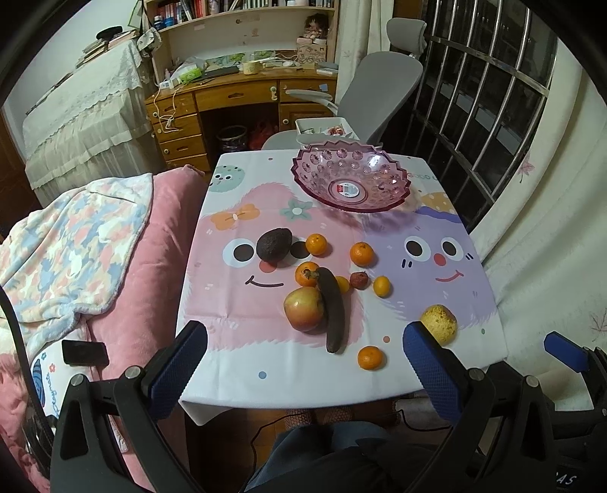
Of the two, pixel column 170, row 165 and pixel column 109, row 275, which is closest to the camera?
Pixel column 109, row 275
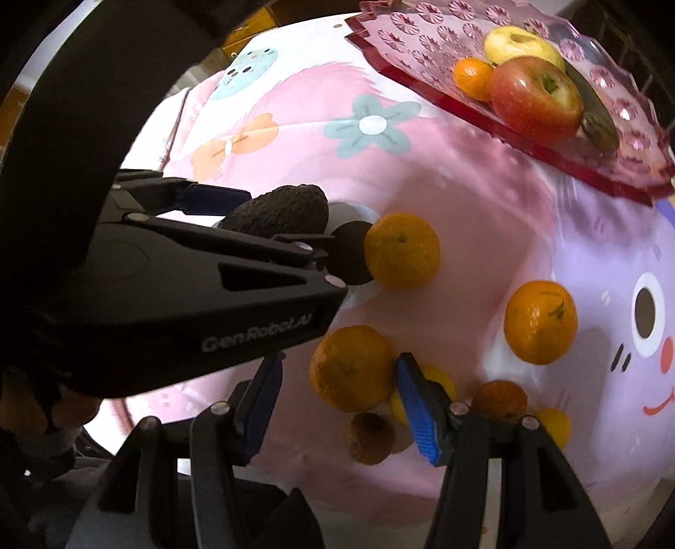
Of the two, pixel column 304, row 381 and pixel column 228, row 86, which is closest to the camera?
Pixel column 304, row 381
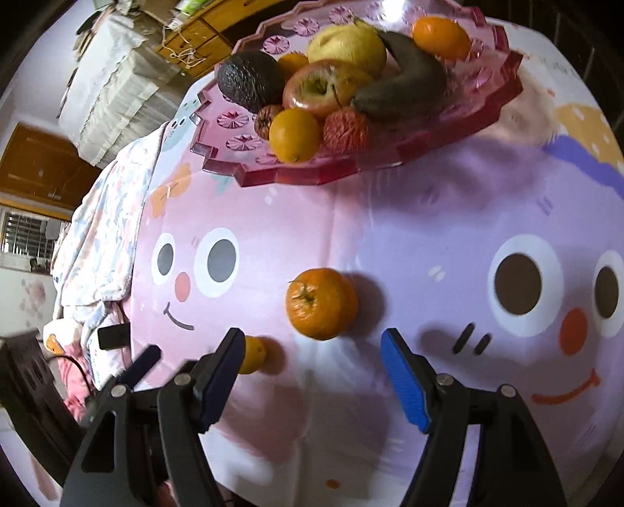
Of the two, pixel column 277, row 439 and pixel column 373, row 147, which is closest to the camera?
Pixel column 373, row 147
